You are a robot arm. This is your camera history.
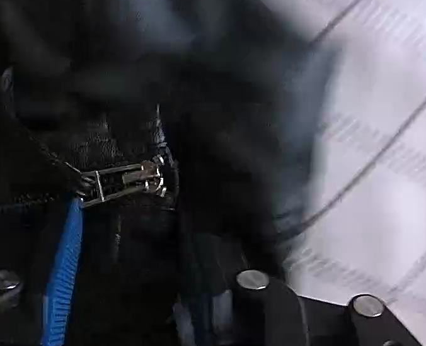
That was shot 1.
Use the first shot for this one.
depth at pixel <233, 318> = 0.08 m
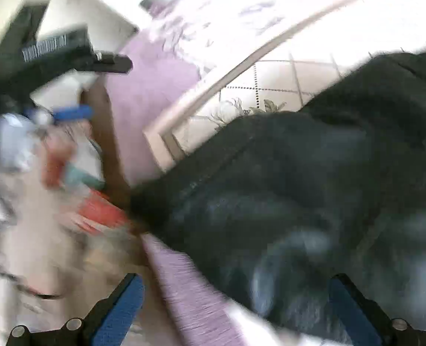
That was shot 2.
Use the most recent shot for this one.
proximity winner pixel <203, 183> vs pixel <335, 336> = pixel <335, 336>
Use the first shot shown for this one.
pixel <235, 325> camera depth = 0.08 m
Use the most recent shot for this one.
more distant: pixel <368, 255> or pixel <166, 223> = pixel <166, 223>
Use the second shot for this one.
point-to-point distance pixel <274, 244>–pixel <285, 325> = 0.06 m
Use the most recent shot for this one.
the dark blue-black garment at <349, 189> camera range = 0.14 m
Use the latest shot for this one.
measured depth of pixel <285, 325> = 0.12 m
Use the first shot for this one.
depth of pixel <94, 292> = 0.11 m
